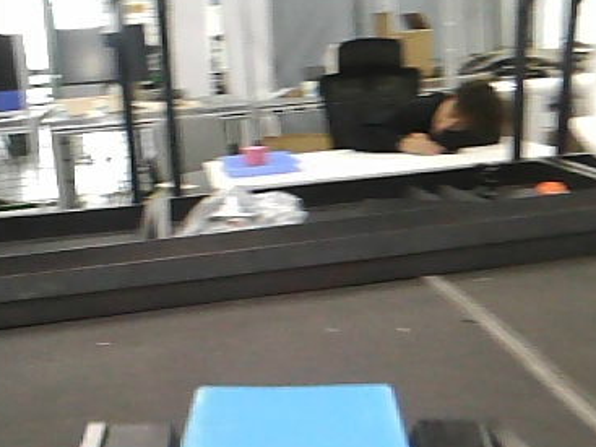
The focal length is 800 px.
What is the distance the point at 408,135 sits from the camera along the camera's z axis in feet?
8.478

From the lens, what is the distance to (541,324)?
1.009m

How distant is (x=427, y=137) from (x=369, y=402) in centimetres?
254.7

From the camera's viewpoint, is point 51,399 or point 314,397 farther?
point 51,399

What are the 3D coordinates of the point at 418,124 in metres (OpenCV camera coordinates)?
(0.389, -0.321, 2.645)

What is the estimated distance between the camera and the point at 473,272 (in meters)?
1.216

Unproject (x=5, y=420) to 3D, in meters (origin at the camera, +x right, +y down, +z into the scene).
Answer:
(-0.312, 0.210, 0.854)

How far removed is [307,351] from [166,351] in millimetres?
179

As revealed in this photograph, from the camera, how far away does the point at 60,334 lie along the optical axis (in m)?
1.086

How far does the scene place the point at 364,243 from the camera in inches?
45.67

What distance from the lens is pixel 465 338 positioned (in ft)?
3.208

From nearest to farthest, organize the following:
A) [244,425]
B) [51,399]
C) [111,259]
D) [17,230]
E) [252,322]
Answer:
[244,425]
[51,399]
[252,322]
[111,259]
[17,230]

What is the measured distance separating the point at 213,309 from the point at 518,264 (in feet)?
1.550

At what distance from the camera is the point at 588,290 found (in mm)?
1109

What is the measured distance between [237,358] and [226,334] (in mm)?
82

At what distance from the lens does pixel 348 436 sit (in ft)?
0.320

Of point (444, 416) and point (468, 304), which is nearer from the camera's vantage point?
point (444, 416)

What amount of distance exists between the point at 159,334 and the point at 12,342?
0.200 metres

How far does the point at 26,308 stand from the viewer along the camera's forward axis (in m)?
1.090

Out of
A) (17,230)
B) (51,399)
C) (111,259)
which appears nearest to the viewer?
(51,399)

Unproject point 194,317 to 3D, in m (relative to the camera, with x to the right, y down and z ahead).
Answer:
(-0.144, 0.131, 1.110)

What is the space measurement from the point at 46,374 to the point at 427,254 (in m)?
0.556

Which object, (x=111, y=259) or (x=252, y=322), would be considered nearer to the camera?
(x=252, y=322)
